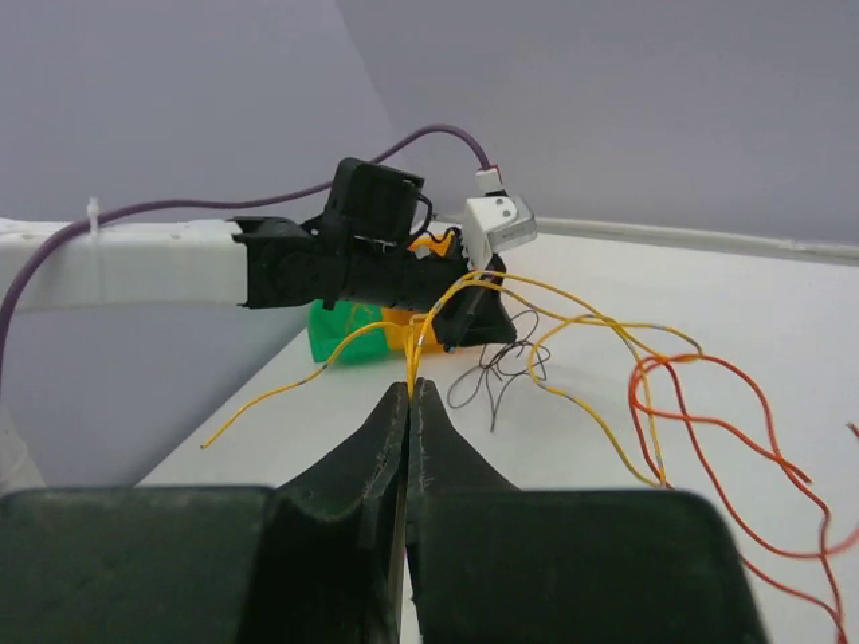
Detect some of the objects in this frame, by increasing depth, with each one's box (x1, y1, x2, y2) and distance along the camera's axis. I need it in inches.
black wire: [446, 309, 552, 432], 25.3 in
green plastic container: [307, 301, 389, 364], 30.2 in

